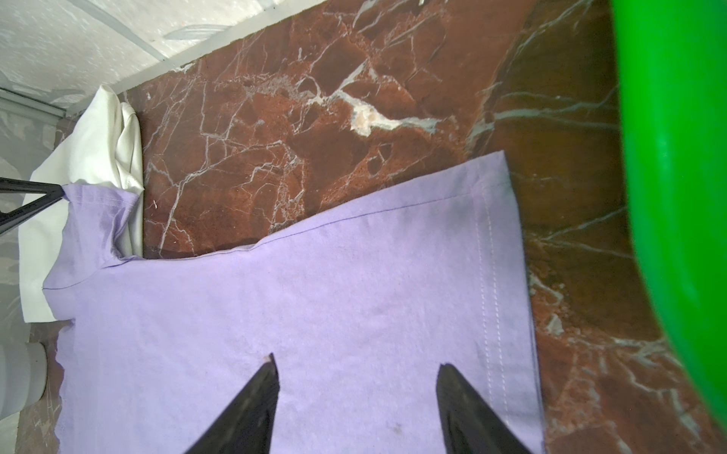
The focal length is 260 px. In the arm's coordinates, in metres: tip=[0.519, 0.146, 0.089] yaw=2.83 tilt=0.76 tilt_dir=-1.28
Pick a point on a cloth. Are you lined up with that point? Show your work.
Cloth: pixel (384, 290)
Spot straight below the gripper: (408, 329)
Error right in the picture ≈ -0.014 m
Error up in the picture ≈ 0.022 m
Picture right, in the arm's axes = (cos(yaw), sin(yaw)) = (cos(2.83), sin(2.83)) = (-0.952, 0.307)
Picture up, in the arm's axes = (-sin(yaw), cos(yaw)) = (-0.307, -0.952)
Move = error right * picture right + error up * picture up = -0.014 * (-0.952, 0.307) + 0.022 * (-0.307, -0.952) = (0.007, -0.025) m
Goal = tip + move = (0.519, 0.146) + (0.007, -0.025) = (0.526, 0.121) m
Distance to move = sqrt(0.007^2 + (-0.025)^2) = 0.026 m
Lined up (within 0.02 m)? 0.026 >= 0.02, so no
